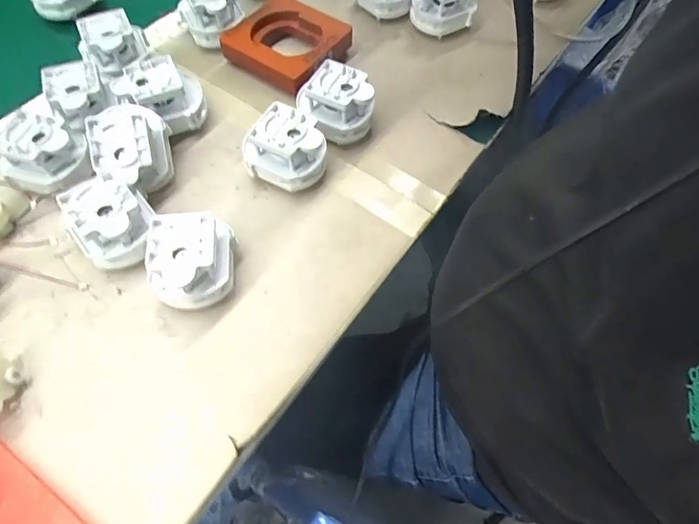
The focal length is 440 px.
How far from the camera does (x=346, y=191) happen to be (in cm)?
38.9

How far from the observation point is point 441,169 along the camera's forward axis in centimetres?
40.6

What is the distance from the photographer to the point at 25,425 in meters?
0.288

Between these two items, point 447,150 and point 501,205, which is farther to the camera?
point 447,150

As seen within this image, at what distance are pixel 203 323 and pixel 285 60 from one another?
262 millimetres

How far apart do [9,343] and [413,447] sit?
1.190ft

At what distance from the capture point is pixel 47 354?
0.311m

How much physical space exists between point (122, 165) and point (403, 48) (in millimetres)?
312

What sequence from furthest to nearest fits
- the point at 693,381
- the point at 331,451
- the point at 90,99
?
1. the point at 331,451
2. the point at 90,99
3. the point at 693,381

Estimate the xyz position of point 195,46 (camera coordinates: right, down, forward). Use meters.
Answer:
(-0.157, -0.220, 0.446)

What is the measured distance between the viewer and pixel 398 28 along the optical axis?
0.485 meters

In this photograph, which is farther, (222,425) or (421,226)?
(421,226)

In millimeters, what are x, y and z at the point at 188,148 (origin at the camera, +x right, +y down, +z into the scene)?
(-148, -104, 400)

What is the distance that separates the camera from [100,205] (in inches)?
12.37

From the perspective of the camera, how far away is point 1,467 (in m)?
0.269

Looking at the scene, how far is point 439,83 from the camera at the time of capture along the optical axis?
45.8 centimetres

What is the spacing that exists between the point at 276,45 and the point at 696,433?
1.535 ft

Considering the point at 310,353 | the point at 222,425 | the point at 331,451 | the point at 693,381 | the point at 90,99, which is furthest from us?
the point at 331,451

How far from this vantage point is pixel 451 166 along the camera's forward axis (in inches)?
16.02

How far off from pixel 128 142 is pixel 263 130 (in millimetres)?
105

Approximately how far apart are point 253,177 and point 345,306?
0.139 meters

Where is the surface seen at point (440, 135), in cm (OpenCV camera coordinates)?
(8.7, -12.1, 42.0)

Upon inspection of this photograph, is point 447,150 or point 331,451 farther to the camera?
point 331,451
